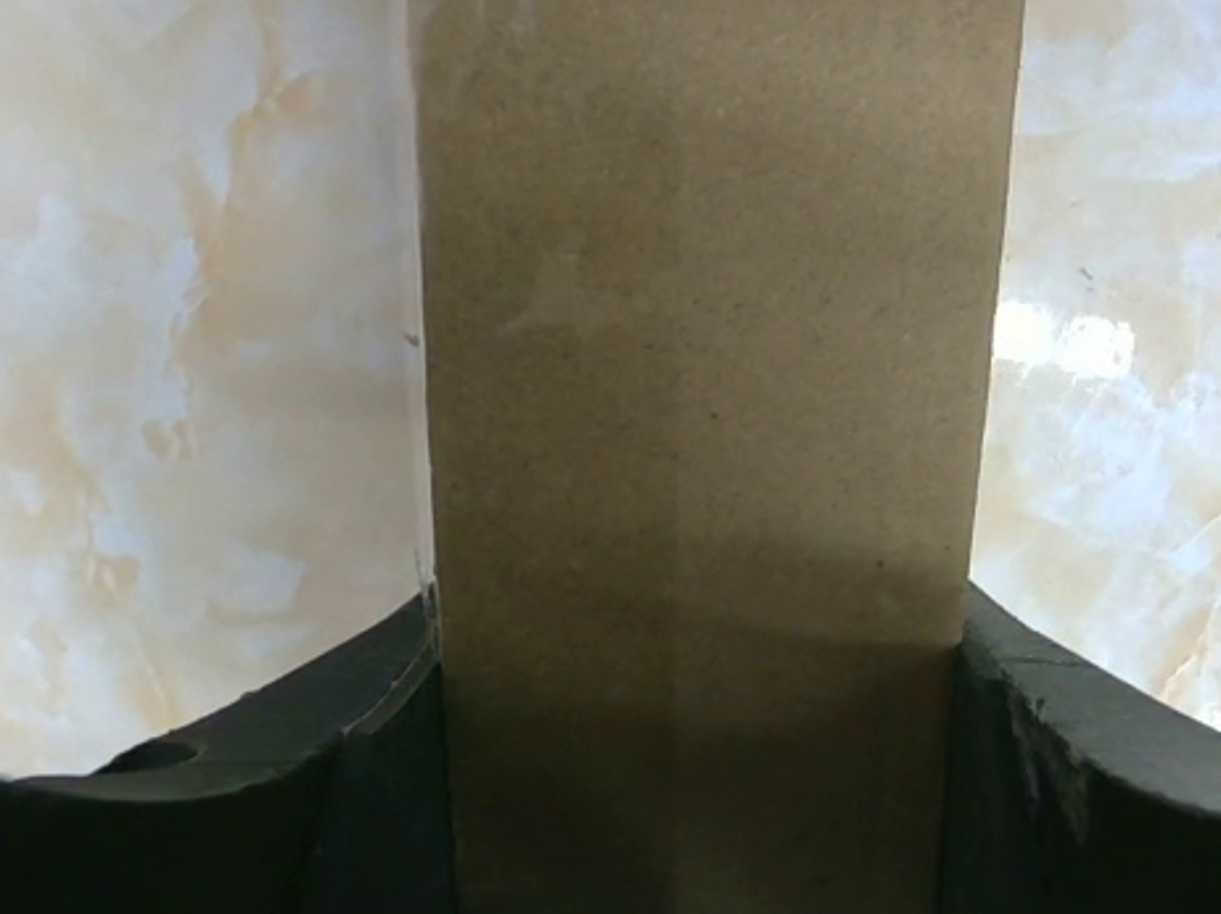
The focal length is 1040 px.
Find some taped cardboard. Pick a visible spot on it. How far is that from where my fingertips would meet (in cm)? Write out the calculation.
Where the fingertips would meet: pixel (704, 565), depth ≈ 14.9 cm
Taped cardboard: pixel (717, 27), depth ≈ 8.2 cm
Forward = object depth - fingertip depth = 8.2 - 14.9 = -6.7 cm
Right of the fingertips ≈ 0.1 cm
Down from the fingertips ≈ -5.1 cm
Total distance = sqrt(forward^2 + right^2 + down^2) = sqrt((-6.7)^2 + 0.1^2 + (-5.1)^2) = 8.4 cm
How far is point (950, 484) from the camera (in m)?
0.096
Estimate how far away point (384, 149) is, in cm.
17.2
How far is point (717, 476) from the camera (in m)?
0.094
